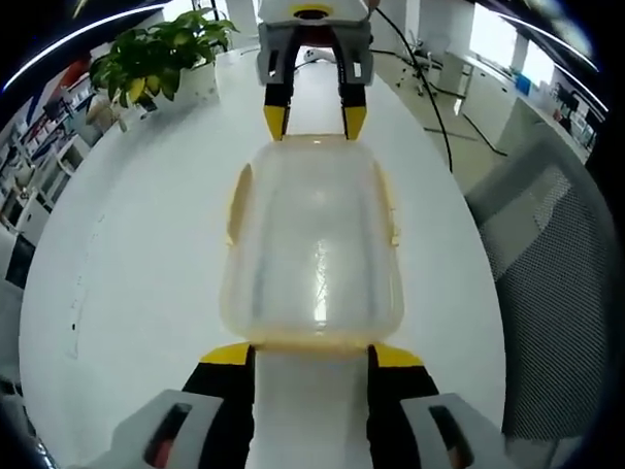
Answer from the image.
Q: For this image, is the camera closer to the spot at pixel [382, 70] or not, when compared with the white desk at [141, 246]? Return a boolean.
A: false
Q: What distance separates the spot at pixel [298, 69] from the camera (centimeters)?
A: 55.4 centimeters.
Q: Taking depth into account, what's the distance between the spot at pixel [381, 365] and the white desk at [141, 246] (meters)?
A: Roughly 0.304 meters in a straight line.
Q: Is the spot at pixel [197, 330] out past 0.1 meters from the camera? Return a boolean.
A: true
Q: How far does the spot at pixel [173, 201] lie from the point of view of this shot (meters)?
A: 0.266 meters from the camera.
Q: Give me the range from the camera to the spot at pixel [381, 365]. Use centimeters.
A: Depth: 8.0 centimeters.
